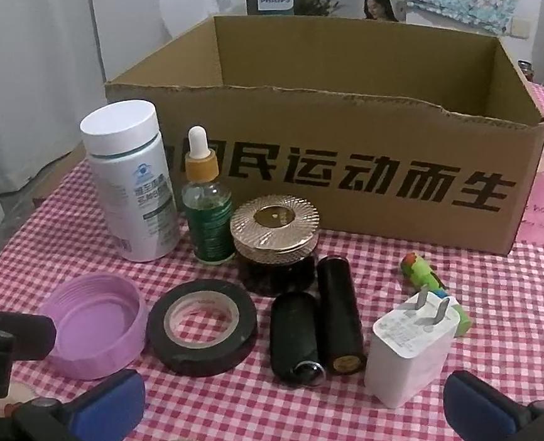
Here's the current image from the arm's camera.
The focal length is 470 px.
From the camera, the box near <349, 157> is more distant than point <497, 123> by 47 millimeters.
Point <98, 276> appears at a camera distance of 297 millimeters.
Depth-wise, of point <171, 108> and point <159, 17>, the nearer is point <171, 108>.
Comparing point <134, 340> and point <188, 17>, the smaller distance from the camera belongs to point <134, 340>.
In the real scene, point <98, 276> and the box near <349, 157> are separated by 187 millimeters, point to point.
Straight-line distance, point <171, 108> to point <134, 340>: 163 millimeters.
The distance between the lens and point <230, 389> is 251 millimeters.
